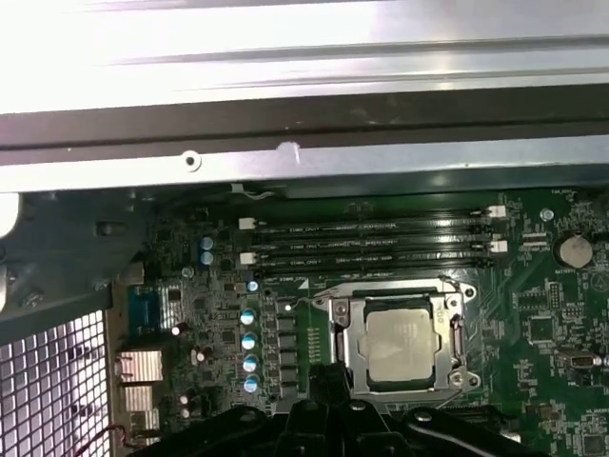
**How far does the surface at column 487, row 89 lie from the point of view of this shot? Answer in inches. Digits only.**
3.4

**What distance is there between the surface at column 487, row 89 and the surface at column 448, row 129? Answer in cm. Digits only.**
1.2

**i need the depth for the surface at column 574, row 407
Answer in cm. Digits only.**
23.5

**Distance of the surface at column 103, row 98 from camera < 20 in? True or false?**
True.

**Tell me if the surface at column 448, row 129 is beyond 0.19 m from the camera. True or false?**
False.

